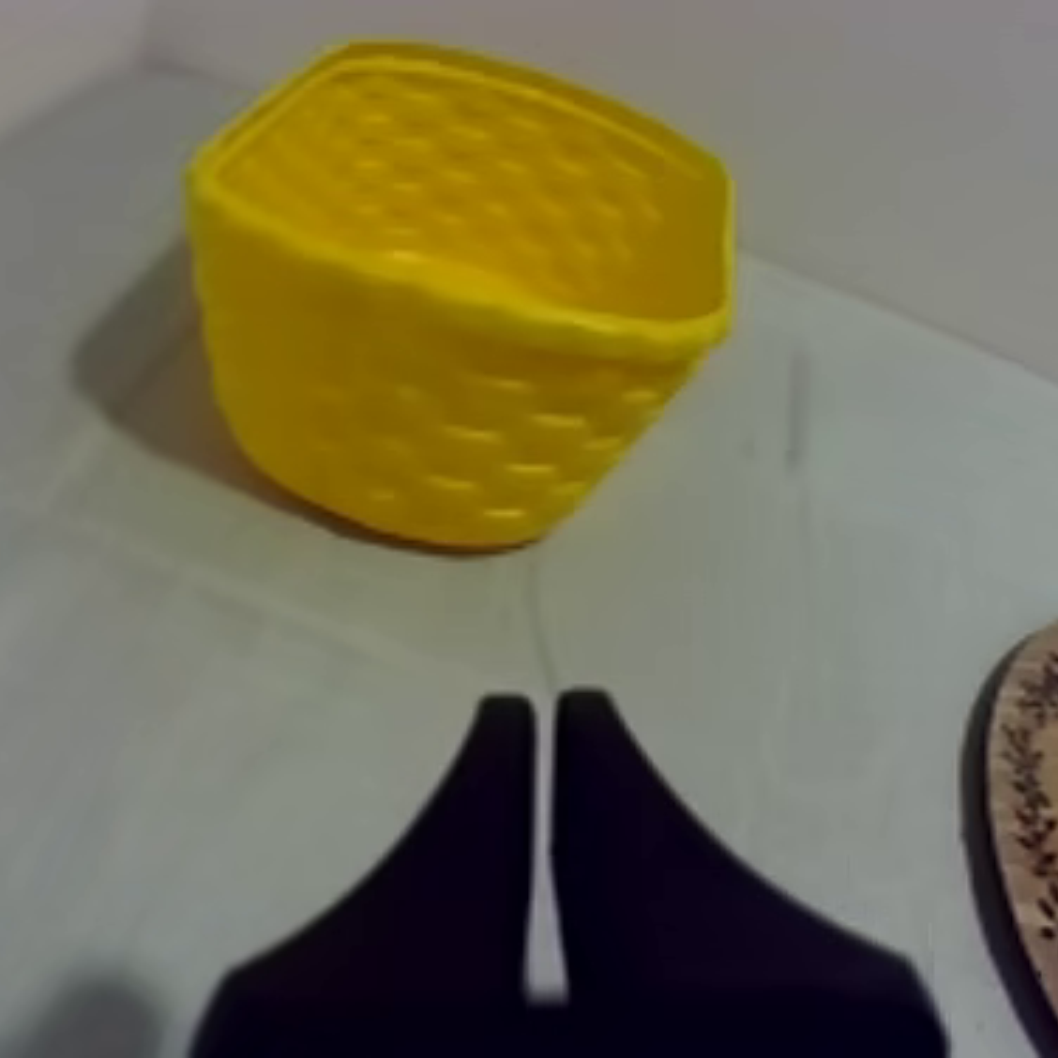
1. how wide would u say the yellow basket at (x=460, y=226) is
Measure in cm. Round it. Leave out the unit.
17
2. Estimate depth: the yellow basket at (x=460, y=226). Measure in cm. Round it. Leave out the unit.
54
